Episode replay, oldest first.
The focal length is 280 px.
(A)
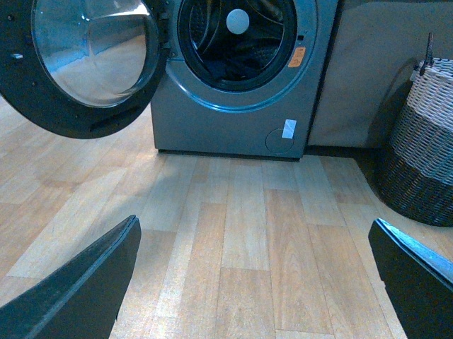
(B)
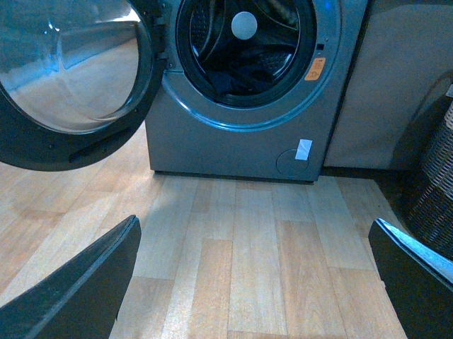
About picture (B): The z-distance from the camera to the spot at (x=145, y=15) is 694 millimeters.
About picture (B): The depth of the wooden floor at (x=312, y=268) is 756 millimeters.
